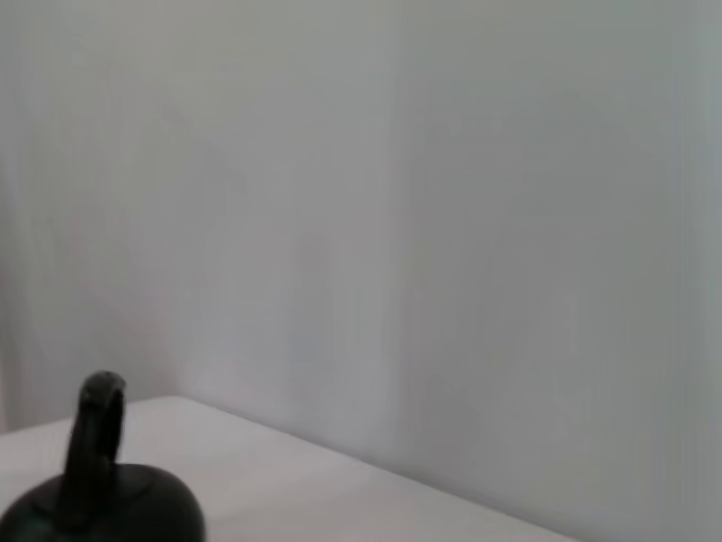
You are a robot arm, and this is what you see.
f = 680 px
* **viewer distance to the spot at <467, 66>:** 52.4 centimeters
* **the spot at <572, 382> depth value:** 49.7 centimeters
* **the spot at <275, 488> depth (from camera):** 60.7 centimeters
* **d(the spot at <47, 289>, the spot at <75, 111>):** 32.8 centimeters
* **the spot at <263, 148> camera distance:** 70.1 centimeters
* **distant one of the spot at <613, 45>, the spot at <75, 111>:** the spot at <75, 111>
